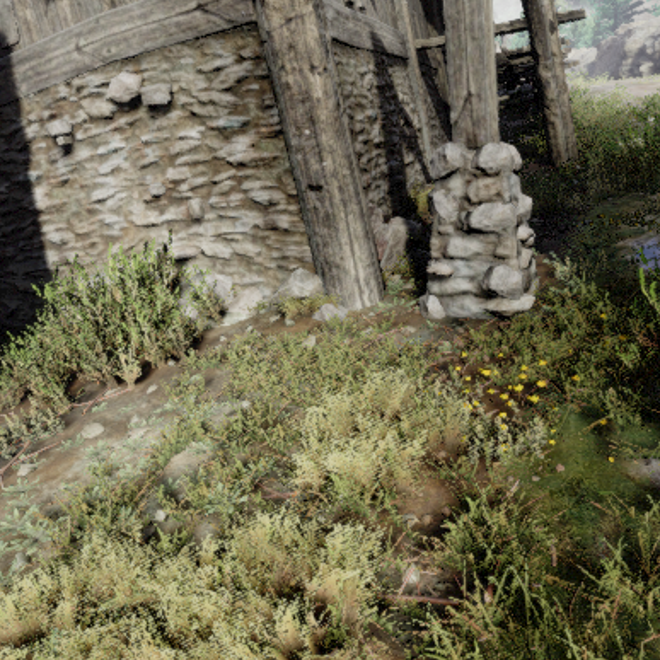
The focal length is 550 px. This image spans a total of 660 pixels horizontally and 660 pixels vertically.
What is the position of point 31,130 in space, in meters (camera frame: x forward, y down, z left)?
(5.31, -2.02, 2.98)

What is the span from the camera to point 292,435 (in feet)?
10.3

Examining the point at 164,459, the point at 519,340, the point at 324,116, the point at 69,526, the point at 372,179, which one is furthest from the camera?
the point at 372,179

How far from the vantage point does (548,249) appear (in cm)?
510

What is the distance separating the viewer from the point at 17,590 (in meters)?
2.50

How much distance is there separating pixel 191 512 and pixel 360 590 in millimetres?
968

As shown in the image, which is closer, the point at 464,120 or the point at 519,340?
the point at 519,340

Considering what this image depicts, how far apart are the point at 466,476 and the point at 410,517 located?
341 millimetres

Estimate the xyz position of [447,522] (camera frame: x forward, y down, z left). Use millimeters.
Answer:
(2192, 723, -455)

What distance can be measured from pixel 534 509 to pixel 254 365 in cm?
204

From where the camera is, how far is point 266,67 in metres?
4.30

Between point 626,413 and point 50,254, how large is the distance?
5472 mm

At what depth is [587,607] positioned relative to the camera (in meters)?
1.91

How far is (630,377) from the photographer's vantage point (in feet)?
9.73

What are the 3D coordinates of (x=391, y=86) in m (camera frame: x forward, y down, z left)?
(7.15, -3.38, -0.85)

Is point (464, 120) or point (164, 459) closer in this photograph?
point (164, 459)

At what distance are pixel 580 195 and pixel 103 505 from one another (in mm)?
5982

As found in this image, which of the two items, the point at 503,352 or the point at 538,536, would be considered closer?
the point at 538,536

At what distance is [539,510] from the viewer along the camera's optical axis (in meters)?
2.33

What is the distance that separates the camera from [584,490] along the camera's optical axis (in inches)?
93.0

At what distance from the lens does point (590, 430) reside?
2.68 metres

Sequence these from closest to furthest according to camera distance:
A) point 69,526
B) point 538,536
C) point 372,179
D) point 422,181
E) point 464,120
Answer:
point 538,536
point 69,526
point 464,120
point 372,179
point 422,181

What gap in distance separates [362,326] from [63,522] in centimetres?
228
